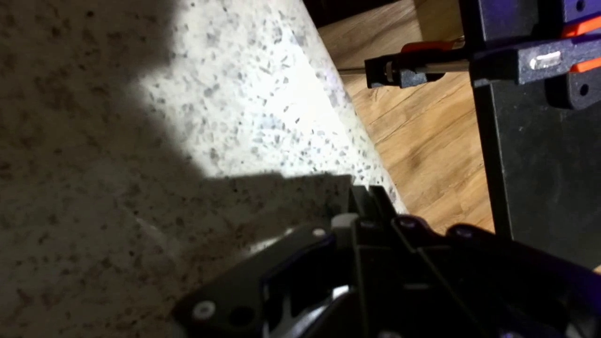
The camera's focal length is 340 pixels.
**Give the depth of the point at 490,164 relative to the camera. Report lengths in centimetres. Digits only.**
23.2

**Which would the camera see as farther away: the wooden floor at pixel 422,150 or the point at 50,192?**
wooden floor at pixel 422,150

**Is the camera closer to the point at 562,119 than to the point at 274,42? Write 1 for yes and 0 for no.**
0

